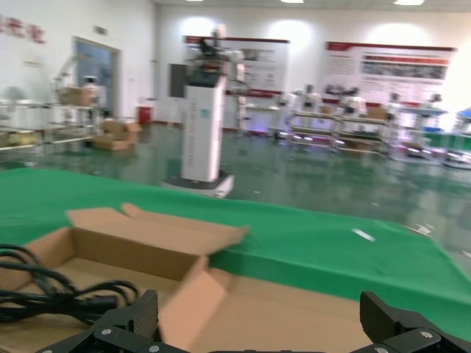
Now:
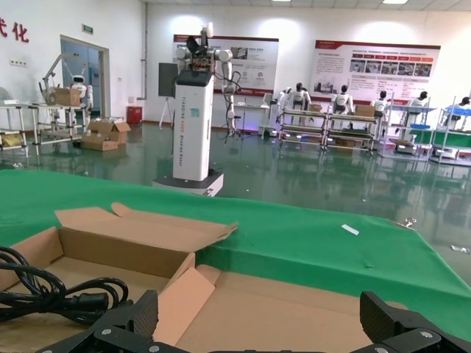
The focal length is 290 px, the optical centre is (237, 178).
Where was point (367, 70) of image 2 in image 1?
[379, 73]
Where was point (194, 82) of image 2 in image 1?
[204, 83]
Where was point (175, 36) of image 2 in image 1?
[186, 37]
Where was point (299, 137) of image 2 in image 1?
[309, 139]
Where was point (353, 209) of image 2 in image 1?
[363, 212]
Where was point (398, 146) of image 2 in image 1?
[410, 150]
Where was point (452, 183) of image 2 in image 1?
[466, 188]
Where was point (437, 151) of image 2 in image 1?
[450, 155]
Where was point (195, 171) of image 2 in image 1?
[204, 172]
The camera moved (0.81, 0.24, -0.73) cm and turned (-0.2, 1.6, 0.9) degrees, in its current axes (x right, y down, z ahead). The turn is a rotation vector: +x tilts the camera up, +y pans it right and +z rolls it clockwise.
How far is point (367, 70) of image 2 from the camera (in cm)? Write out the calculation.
In image 1: (379, 73)
Lens distortion: small
Corrected for the turn = (379, 73) rotated by (0.2, -1.6, -0.9) degrees = (368, 71)
Shift in x = 368 - 367 = 1 px, too small to triangulate
Depth by eye: about 599.3 cm
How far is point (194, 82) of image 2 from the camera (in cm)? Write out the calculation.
In image 1: (204, 83)
Lens distortion: small
Corrected for the turn = (204, 83) rotated by (0.2, -1.6, -0.9) degrees = (194, 82)
Shift in x = 194 - 194 = 0 px, too small to triangulate
Depth by eye: about 238.5 cm
